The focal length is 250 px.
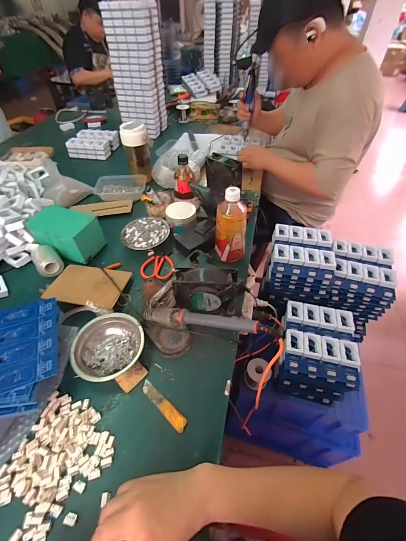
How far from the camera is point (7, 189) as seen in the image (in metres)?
0.753

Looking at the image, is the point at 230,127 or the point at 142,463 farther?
the point at 230,127

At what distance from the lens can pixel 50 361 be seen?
0.418m

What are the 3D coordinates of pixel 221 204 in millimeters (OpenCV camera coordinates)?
(40, -146, 564)

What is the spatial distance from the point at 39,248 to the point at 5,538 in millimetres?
529

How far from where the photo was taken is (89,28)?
6.563 feet

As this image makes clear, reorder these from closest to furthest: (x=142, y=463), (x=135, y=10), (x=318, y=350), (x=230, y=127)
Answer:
(x=142, y=463)
(x=318, y=350)
(x=135, y=10)
(x=230, y=127)

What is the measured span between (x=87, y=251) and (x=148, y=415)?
42.8 cm

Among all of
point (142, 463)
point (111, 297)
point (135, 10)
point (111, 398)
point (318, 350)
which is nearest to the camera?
point (142, 463)

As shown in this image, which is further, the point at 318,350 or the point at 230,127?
the point at 230,127

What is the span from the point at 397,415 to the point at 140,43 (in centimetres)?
199.0

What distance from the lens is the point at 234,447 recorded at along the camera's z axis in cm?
110.6

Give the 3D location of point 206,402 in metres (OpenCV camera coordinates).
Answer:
(0.006, 0.224, 0.430)

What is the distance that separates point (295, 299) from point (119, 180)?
2.386 ft

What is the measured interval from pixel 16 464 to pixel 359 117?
1.078m

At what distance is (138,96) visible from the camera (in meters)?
1.142

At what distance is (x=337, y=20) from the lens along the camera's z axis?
703 millimetres

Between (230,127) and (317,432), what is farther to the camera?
(230,127)

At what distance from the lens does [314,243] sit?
0.769m

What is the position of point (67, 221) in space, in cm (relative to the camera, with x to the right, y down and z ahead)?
(-33.4, -12.1, 62.5)

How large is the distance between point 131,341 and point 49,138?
1305mm

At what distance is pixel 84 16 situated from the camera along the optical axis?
77.10 inches

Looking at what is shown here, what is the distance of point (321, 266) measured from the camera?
0.708 metres
